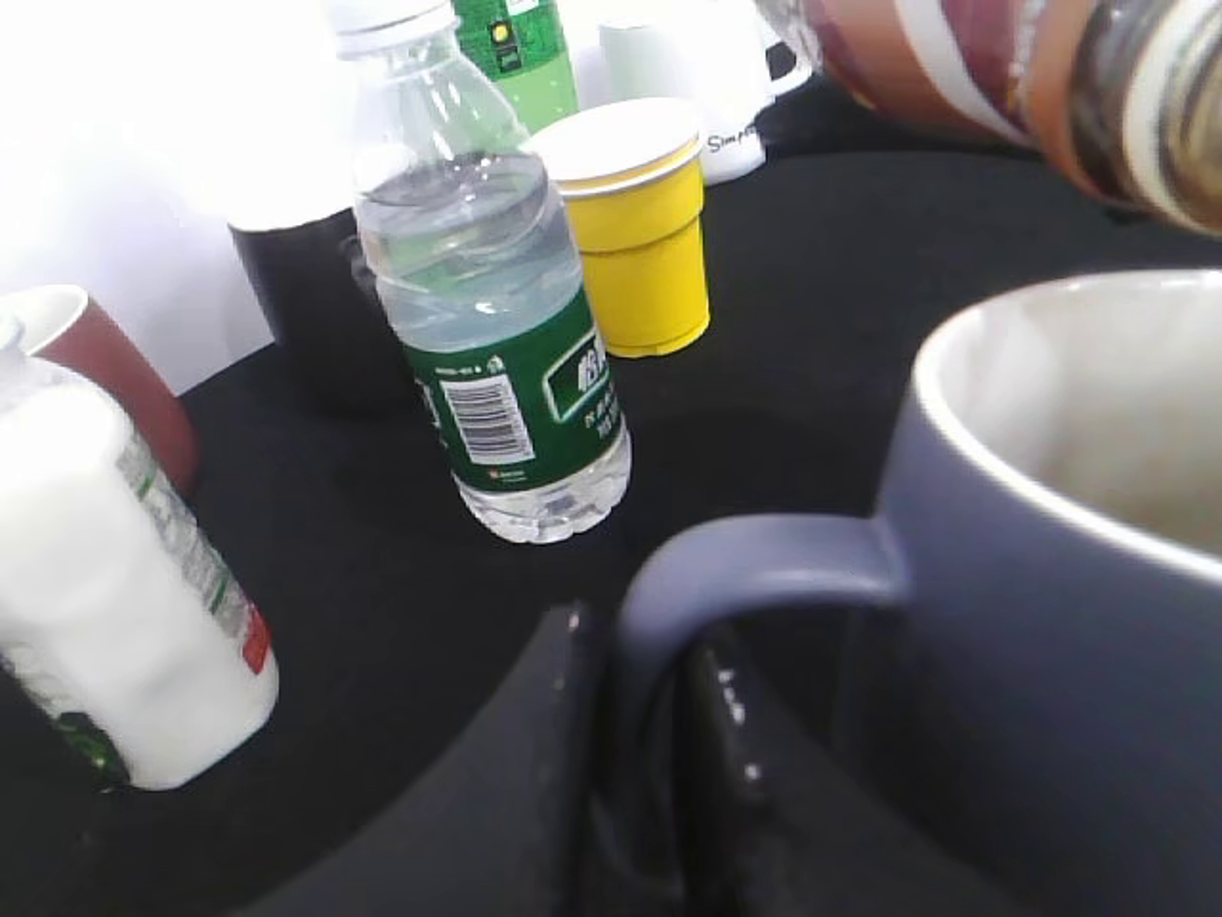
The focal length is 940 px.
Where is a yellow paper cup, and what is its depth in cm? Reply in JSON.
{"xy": [631, 228], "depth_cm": 34.5}
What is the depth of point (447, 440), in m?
0.287
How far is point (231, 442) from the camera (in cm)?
39.8
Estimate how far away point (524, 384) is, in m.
0.268
